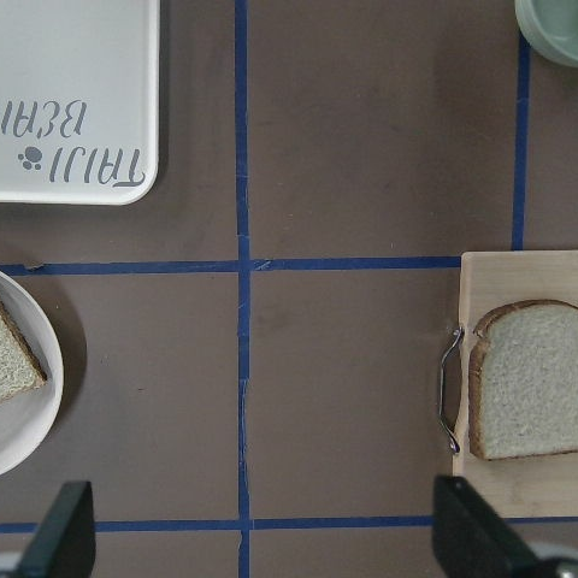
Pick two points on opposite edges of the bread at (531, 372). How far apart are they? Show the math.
True size: about 13.3 cm
Endpoints: (529, 301), (535, 454)
Size in the image = sqrt((535 - 529)^2 + (454 - 301)^2) = 153 px
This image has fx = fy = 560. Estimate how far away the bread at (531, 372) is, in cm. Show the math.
Distance = focal length * true size / size in the image = 560 * 13.3 / 153 = 48.7 cm
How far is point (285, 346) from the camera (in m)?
0.49
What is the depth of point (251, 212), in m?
0.48
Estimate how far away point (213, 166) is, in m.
0.47
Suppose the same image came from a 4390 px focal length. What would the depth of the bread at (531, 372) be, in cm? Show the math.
Distance = focal length * true size / size in the image = 4390 * 13.3 / 153 = 381.6 cm
